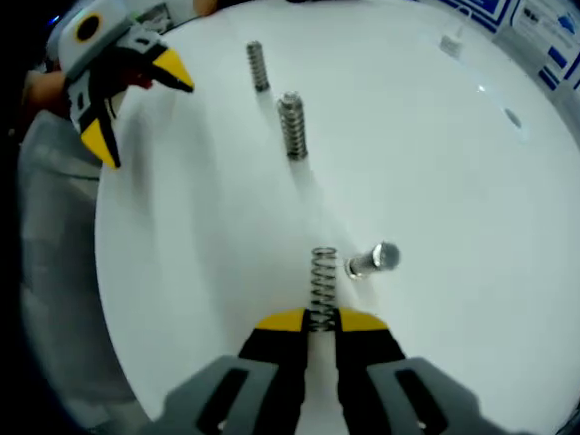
With fake shallow focus locked on the nearest part of the scene, which of the spring or the bare pin would look softer? the spring
Suppose the spring and the bare pin traded spots. Would the spring then be nearer the camera than the bare pin? yes
